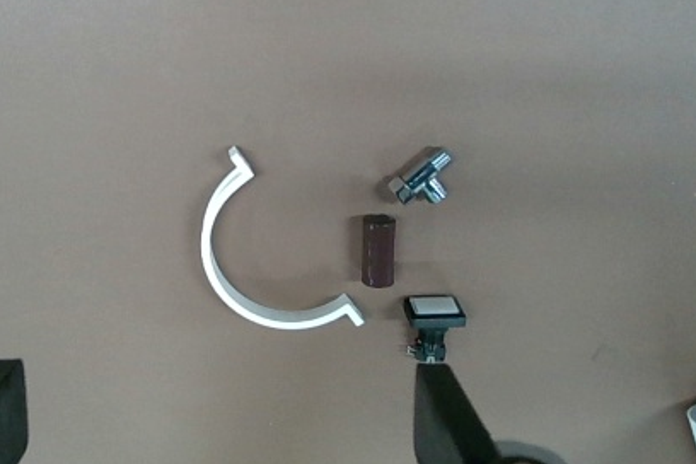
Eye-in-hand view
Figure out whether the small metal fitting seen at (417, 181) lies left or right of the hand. right
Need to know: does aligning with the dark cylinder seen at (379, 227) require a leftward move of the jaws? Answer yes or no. no
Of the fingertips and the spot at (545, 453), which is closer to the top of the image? the fingertips
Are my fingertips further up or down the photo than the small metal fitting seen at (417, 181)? down
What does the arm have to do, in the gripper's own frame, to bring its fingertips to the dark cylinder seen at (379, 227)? 4.5 inches to the right, 1.7 inches down, 16.4 inches forward
